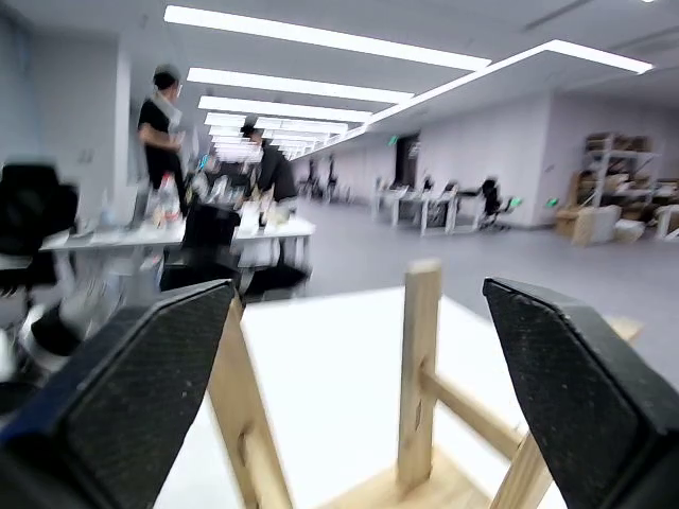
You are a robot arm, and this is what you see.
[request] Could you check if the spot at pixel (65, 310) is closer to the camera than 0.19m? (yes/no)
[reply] no
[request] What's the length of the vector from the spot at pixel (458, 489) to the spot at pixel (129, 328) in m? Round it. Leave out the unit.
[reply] 0.38
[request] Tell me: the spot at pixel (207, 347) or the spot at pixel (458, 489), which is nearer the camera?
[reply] spot at pixel (207, 347)
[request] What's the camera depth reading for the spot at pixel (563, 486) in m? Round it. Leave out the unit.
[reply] 0.07
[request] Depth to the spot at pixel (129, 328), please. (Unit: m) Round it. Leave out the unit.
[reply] 0.06
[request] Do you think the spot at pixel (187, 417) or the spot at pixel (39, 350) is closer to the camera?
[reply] spot at pixel (187, 417)
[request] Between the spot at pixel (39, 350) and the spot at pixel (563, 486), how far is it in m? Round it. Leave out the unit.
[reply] 0.44
